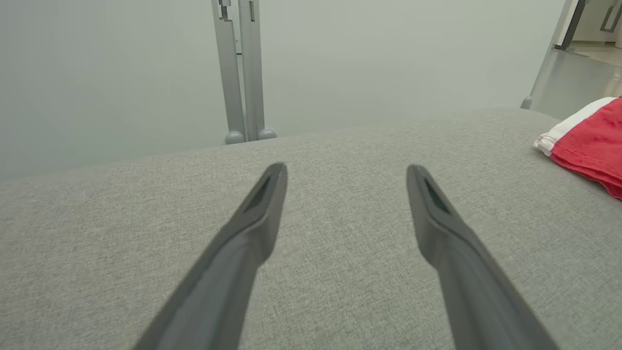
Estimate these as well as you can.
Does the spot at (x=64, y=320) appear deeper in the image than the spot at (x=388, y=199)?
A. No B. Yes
A. No
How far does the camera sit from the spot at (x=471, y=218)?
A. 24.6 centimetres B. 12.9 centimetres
A. 24.6 centimetres
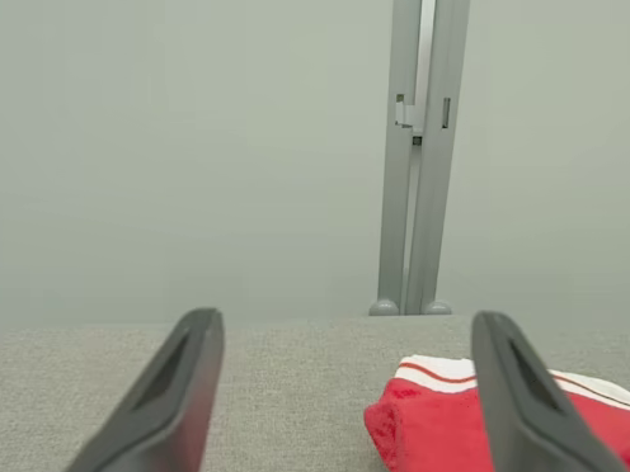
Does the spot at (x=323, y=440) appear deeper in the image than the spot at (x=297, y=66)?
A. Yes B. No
B. No
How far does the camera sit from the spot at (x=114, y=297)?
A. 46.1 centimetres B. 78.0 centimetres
B. 78.0 centimetres
